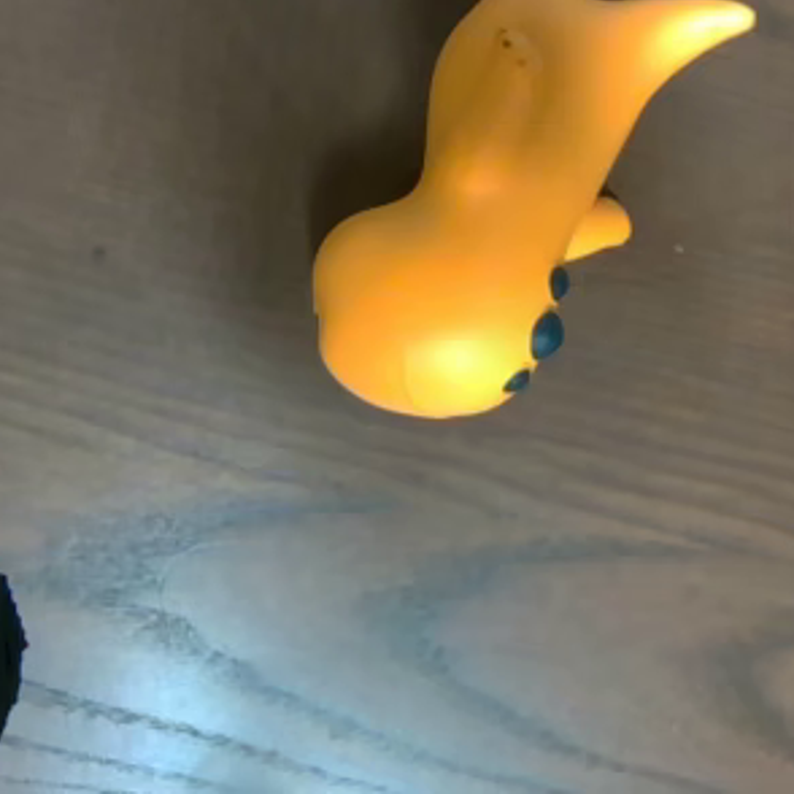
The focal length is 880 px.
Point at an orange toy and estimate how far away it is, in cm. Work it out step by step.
Position in the image: (441, 284)
Edges: (376, 403), (620, 2)
Size in the image = sqrt((620 - 376)**2 + (403 - 2)**2) = 469 px
Real size ~ 12.8 cm
Depth = focal length * real size / size in the image = 880 * 12.8 / 469 = 24.0 cm
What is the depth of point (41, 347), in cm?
26.9
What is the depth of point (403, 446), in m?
0.281
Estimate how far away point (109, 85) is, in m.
0.278
